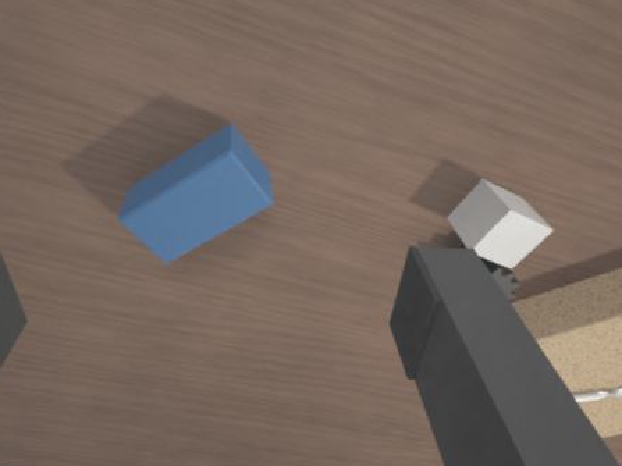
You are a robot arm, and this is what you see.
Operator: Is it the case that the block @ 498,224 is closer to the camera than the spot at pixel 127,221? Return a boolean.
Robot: False
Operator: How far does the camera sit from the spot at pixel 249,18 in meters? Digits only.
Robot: 0.16
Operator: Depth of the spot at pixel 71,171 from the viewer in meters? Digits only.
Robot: 0.19
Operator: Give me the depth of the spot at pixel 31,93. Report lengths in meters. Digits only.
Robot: 0.17
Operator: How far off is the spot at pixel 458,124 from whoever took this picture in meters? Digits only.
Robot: 0.21
